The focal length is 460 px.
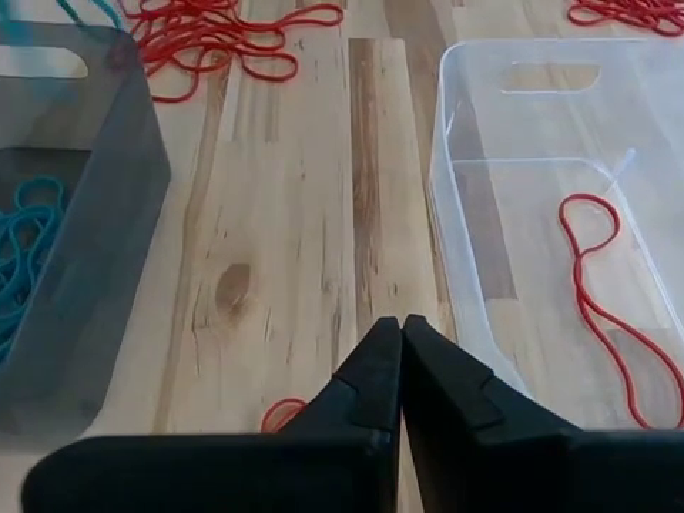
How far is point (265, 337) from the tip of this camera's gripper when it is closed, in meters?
0.14

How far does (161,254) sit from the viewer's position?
25.9cm

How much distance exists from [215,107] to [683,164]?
31.8cm

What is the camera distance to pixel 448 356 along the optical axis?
0.08 metres

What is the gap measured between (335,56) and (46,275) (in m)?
0.26

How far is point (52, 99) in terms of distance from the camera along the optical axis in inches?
10.51

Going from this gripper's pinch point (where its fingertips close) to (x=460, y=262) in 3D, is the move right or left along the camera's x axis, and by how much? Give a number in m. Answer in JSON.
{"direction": "right", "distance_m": 0.052}

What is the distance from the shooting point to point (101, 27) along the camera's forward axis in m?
0.23

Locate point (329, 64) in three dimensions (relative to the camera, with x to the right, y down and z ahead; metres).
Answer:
(-0.009, -0.143, 0.346)

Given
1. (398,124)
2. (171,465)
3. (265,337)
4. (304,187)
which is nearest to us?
(171,465)

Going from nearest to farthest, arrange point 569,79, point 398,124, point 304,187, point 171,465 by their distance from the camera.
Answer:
point 171,465 < point 304,187 < point 398,124 < point 569,79

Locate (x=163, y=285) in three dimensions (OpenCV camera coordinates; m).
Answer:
(-0.094, 0.015, 0.249)

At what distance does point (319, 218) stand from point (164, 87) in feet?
0.52

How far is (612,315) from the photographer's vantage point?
0.24 metres

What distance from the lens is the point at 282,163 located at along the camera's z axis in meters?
0.29

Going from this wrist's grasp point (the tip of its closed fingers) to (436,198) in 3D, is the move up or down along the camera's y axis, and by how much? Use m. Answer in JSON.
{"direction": "up", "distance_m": 0.054}

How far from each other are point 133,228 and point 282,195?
0.280 feet

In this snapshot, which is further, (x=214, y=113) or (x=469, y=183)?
(x=214, y=113)

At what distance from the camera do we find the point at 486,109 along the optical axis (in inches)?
12.73

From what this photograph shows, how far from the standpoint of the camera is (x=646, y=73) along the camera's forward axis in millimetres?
347

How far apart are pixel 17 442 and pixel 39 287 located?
7.8 cm

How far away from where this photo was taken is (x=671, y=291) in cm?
24.9

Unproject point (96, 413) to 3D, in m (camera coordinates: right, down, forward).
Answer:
(-0.111, 0.071, 0.213)

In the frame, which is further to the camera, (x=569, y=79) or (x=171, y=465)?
(x=569, y=79)

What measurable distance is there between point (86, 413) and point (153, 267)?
0.266 feet

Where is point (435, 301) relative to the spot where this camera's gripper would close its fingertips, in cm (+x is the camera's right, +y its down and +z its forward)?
(3.5, 0.5, 13.7)

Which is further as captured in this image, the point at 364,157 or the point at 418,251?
the point at 364,157
